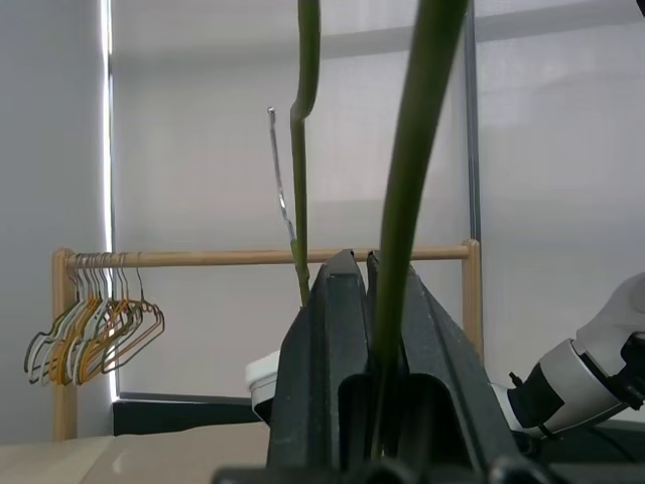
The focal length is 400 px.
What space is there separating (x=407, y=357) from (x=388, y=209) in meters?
0.024

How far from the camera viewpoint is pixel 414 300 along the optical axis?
73mm

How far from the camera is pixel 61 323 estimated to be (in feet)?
2.117

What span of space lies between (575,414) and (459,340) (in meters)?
0.344

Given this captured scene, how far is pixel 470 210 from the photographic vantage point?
1.187 metres

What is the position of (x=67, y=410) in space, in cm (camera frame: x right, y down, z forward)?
(-45.1, 29.9, 69.0)

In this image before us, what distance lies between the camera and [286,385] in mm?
62

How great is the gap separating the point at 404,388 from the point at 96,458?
74.2cm

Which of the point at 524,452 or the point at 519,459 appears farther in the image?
the point at 524,452

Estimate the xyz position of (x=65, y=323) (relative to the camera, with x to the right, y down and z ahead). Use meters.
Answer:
(-0.424, 0.133, 0.646)

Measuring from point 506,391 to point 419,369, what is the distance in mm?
385

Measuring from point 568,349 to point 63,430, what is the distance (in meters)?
0.796

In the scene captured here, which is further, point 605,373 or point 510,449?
point 605,373

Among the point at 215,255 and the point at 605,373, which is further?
the point at 215,255

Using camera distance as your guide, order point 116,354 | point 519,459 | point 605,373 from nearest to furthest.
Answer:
point 519,459 < point 605,373 < point 116,354

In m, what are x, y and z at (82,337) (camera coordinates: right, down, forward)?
(-0.389, 0.154, 0.634)

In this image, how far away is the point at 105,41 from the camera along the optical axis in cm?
126.3

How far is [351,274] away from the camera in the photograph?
8.1cm

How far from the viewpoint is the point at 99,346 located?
2.083 ft

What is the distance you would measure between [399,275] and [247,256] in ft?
2.366

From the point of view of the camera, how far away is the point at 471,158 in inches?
46.31

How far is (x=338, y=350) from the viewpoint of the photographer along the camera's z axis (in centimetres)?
6.3

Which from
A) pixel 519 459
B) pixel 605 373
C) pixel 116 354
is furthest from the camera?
pixel 116 354
